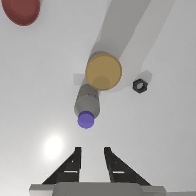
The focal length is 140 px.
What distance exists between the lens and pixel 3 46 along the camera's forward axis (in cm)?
34.0

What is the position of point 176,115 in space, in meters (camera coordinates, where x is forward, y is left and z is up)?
(0.426, -0.224, -0.052)

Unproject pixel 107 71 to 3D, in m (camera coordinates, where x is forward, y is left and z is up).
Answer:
(0.251, -0.016, 0.045)

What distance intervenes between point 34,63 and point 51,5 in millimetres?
138

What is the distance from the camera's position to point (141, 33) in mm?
347

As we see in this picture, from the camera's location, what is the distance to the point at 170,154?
1.564ft

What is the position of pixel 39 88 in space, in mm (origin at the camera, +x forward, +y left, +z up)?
(381, 167, 27)

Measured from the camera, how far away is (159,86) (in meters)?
0.393

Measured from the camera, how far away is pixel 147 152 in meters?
0.471

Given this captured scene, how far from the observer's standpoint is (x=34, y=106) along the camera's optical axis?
399mm

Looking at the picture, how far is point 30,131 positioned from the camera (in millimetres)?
429

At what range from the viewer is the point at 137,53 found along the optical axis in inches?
14.24

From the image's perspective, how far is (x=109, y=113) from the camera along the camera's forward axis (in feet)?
1.365
